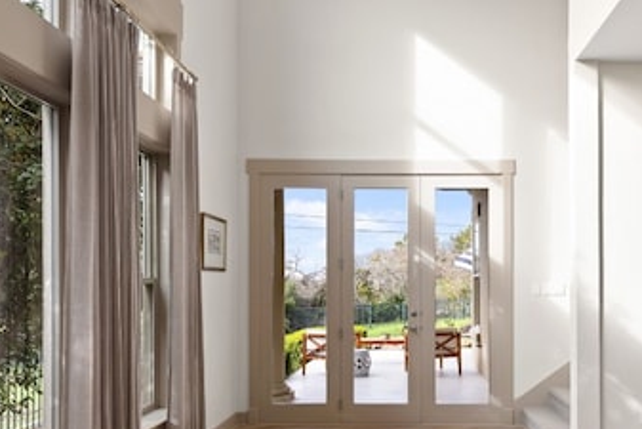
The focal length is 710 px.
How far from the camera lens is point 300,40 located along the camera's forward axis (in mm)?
6926

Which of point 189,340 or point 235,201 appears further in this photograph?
point 235,201

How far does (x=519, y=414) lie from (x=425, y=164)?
8.17 feet

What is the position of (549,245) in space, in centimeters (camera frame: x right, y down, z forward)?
(215, 28, 643)

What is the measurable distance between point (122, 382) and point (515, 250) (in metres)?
4.04

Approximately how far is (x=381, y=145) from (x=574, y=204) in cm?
222

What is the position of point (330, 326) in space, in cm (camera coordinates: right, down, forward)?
(10, 106, 665)

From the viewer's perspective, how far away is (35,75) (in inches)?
128

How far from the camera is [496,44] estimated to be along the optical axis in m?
6.67

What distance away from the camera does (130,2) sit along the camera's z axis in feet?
15.3

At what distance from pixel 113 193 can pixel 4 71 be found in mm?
692

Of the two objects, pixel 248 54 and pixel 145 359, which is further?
pixel 248 54

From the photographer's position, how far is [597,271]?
489 centimetres

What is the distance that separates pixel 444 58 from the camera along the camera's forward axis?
265 inches

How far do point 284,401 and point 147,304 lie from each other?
7.45 feet

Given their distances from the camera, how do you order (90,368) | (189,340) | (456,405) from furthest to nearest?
1. (456,405)
2. (189,340)
3. (90,368)

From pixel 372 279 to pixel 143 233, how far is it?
2437 mm

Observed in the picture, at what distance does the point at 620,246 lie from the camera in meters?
4.92

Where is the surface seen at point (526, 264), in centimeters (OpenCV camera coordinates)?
(194, 46, 644)

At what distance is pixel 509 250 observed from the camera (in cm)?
645

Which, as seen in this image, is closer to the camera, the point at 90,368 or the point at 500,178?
the point at 90,368

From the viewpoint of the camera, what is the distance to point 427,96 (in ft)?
22.0

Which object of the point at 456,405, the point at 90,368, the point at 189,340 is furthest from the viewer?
the point at 456,405
